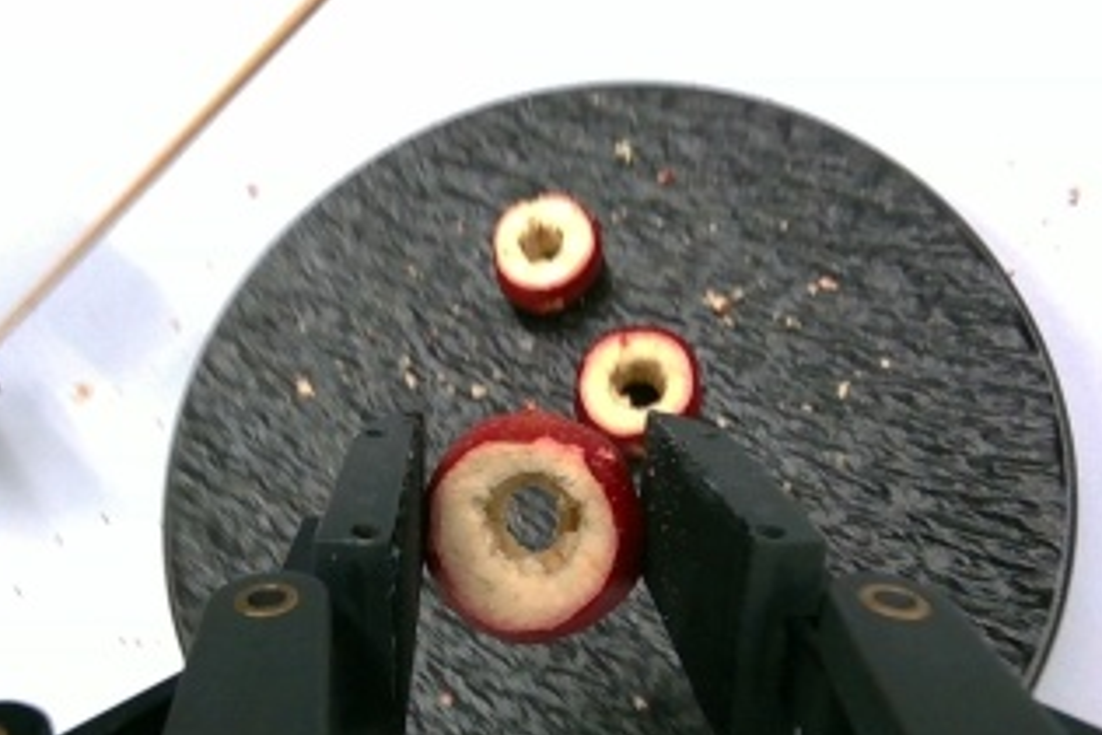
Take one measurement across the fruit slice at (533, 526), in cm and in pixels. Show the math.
Physical size ≈ 2.8 cm
Edge pixels: (533, 411), (533, 642)
Size in pixels = 642 − 411 = 231 px
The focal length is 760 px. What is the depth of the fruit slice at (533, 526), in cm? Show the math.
Distance from the camera = focal length × physical size / size in pixels = 760 × 2.8 / 231 = 9.2 cm
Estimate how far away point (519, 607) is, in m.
0.09
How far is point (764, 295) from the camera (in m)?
0.19
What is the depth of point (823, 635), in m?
0.07
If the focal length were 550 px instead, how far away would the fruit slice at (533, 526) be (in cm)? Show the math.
Distance from the camera = focal length × physical size / size in pixels = 550 × 2.8 / 231 = 6.7 cm
